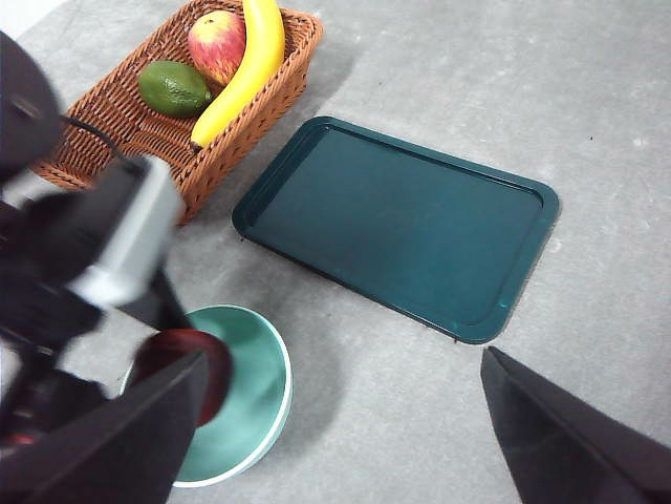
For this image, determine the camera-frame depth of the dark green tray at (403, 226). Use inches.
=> Maybe 16.5 in.
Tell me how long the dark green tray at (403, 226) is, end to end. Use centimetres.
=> It measures roughly 27.0 cm.
